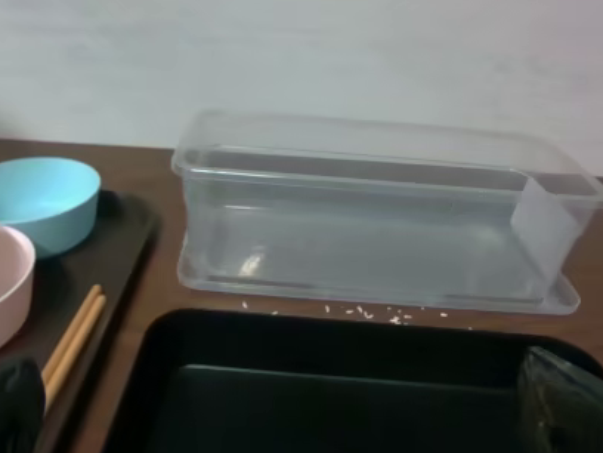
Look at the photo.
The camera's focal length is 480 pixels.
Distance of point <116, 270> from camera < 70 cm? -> Yes.
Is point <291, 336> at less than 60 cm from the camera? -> Yes.
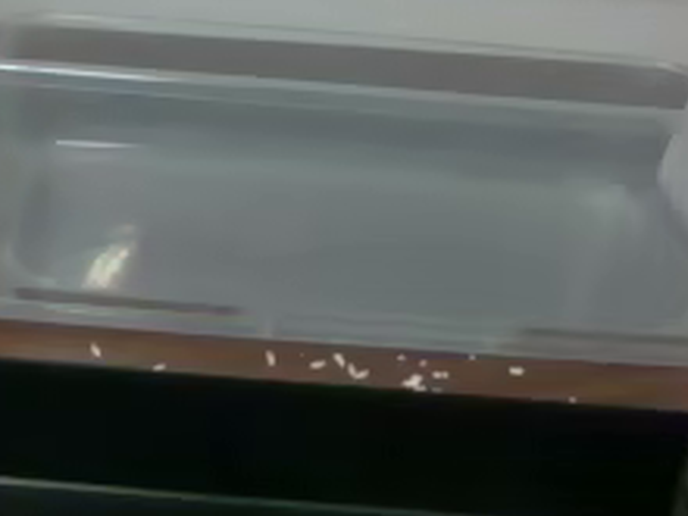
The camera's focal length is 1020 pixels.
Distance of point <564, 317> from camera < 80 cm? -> Yes.
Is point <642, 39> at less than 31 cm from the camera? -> No.
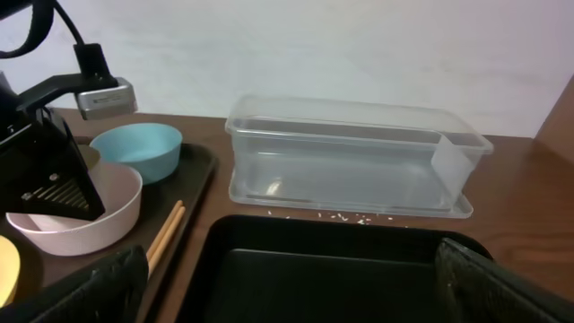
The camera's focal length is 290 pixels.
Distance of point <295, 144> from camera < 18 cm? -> No.
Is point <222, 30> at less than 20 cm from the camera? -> No.
